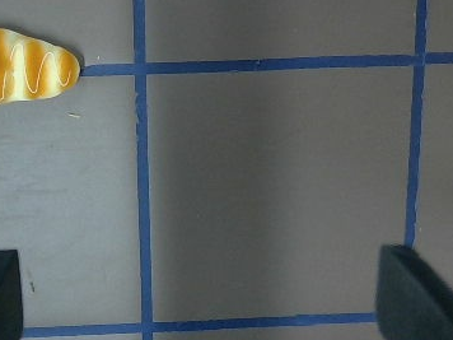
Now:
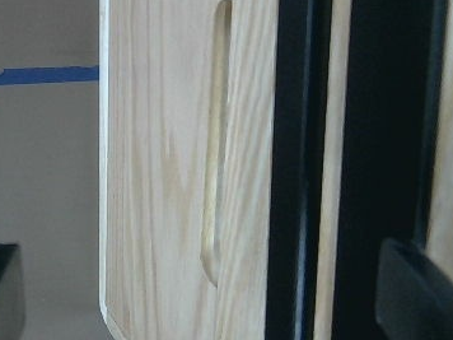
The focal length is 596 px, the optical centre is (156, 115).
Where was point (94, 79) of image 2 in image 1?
out of view
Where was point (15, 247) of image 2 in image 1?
on the gripper
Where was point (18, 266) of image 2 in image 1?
on the gripper
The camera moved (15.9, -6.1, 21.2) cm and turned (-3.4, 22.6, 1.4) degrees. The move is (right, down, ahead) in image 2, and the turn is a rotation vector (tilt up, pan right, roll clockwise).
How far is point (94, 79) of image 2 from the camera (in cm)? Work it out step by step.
Same point in image 1: out of view, so can't triangulate
Depth by eye ≈ 36.4 cm
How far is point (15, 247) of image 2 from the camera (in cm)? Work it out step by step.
Same point in image 1: it moves with the camera, so can't triangulate
Depth by eye ≈ 14.0 cm
